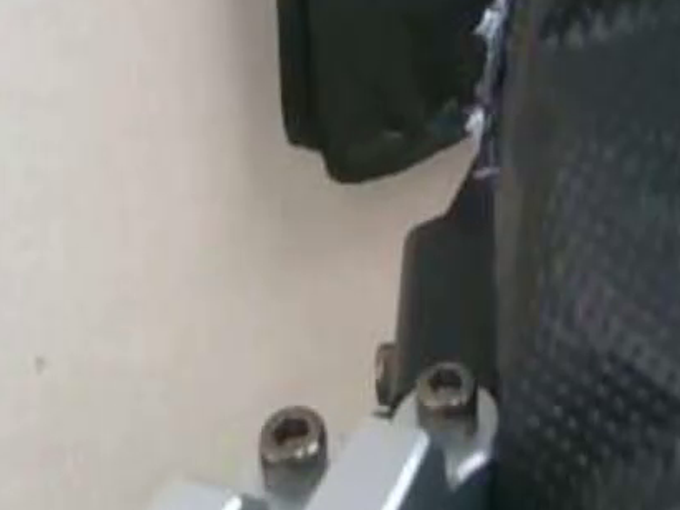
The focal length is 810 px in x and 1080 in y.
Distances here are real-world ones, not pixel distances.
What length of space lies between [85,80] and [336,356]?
177mm

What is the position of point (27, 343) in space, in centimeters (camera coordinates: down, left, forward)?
(3.0, 14.7, 41.8)

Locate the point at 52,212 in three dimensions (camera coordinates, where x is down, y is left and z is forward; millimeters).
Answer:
(-16, 131, 396)

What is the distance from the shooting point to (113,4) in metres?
0.360

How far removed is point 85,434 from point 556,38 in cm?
39.0

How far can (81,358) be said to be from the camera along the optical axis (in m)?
0.429

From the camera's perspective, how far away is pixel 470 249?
5.17 inches

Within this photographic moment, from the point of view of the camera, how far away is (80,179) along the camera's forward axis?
0.392 m

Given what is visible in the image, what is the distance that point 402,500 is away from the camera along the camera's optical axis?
0.089 metres

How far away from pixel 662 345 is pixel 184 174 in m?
0.338

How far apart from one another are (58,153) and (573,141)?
328 millimetres

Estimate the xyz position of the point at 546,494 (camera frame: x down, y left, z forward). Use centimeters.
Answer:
(2.0, -2.4, 9.2)

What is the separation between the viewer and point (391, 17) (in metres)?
0.345

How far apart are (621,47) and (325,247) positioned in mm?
349

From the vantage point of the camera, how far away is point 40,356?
423 mm

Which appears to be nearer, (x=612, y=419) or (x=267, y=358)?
(x=612, y=419)

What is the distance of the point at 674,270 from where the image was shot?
0.287 ft

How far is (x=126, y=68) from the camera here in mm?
375
